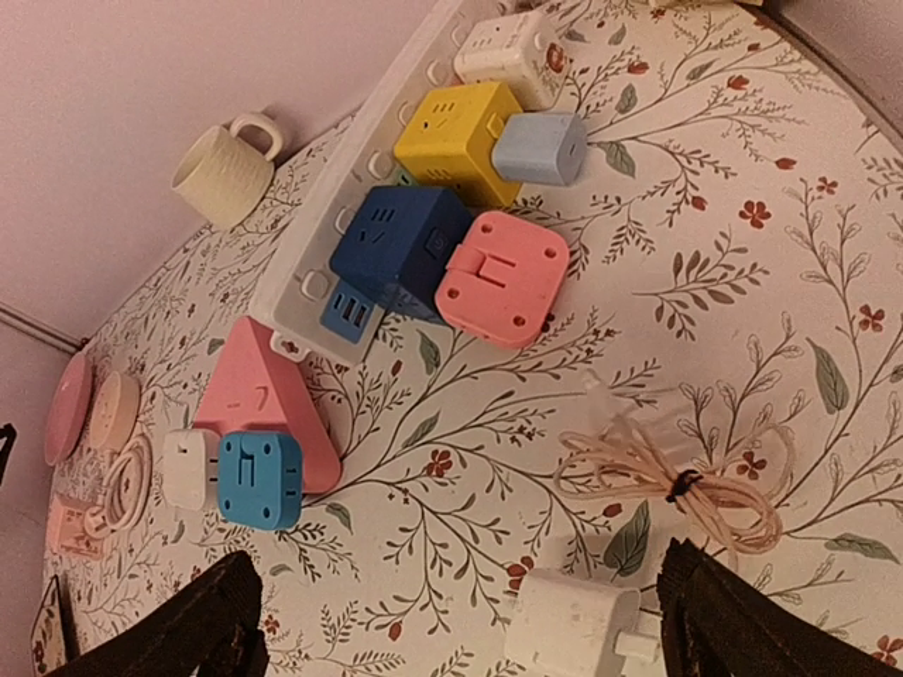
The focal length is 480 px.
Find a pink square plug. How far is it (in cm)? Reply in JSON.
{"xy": [501, 277], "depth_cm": 23.9}
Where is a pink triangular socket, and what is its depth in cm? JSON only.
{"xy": [247, 388], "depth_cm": 29.3}
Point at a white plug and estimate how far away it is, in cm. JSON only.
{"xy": [501, 43], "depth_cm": 27.6}
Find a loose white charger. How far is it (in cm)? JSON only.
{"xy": [572, 626], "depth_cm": 14.9}
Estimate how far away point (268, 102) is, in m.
0.475
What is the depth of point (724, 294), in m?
0.200
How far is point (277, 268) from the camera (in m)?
0.255
